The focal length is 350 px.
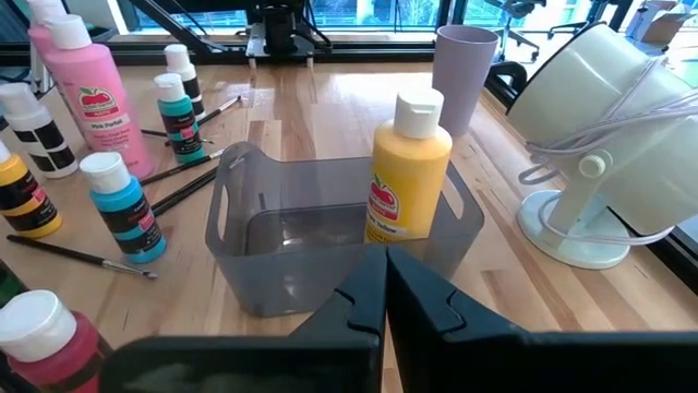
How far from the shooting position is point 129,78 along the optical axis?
1.974ft

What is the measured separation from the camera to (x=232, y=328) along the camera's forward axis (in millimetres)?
270

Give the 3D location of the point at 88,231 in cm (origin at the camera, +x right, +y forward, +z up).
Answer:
(-25.7, 33.5, -3.3)

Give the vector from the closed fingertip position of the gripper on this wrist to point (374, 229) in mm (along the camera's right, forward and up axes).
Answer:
(2, 148, -5)

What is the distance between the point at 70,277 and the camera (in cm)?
29.6

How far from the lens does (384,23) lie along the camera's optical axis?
339.3 centimetres

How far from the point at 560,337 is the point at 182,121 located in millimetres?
429

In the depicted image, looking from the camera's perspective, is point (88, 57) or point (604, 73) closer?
point (604, 73)

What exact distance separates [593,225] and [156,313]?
1.272 ft

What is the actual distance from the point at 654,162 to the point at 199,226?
0.388 metres

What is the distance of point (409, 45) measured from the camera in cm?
74.9

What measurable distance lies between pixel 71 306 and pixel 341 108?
1.339 feet

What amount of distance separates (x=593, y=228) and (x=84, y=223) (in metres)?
0.488

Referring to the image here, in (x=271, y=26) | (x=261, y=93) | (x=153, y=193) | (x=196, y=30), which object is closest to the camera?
(x=153, y=193)

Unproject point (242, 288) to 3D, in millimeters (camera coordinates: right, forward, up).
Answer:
(-79, 244, -63)

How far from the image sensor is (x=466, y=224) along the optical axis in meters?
0.283

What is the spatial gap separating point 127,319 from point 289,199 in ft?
0.561

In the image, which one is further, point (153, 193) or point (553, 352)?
point (153, 193)

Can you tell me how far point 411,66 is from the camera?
70.2 cm

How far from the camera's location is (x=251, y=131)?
487mm

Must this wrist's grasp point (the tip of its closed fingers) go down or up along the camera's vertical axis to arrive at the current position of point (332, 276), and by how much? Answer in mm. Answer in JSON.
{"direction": "down", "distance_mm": 37}

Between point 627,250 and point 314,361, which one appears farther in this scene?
point 627,250

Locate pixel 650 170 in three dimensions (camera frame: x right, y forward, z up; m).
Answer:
(0.215, 0.257, 0.020)

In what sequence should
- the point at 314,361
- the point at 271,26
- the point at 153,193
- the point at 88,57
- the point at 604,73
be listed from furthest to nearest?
the point at 271,26, the point at 153,193, the point at 88,57, the point at 604,73, the point at 314,361

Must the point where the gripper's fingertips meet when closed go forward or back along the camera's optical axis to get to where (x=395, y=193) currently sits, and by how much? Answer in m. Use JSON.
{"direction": "forward", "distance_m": 0.117}

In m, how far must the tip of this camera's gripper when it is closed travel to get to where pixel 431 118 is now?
0.119

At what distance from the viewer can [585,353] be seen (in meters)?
0.035
